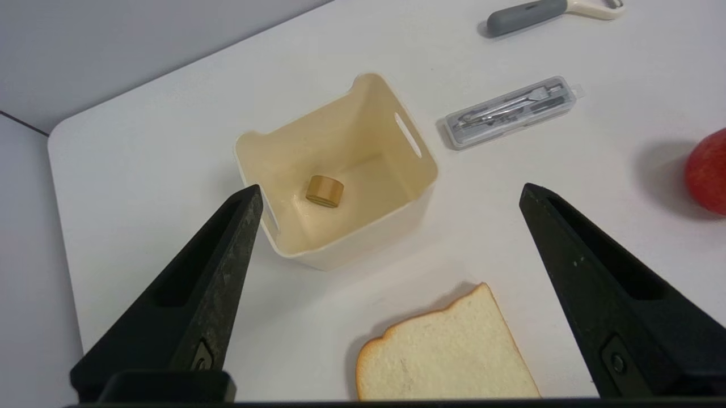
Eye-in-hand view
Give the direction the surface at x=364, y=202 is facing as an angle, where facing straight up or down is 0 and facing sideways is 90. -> 2 deg.
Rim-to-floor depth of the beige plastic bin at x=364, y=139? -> 12 cm.
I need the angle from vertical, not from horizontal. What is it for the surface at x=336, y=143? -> 2 deg.
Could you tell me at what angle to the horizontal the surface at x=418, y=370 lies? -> 2 deg.
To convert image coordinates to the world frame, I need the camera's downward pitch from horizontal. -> 71 deg.
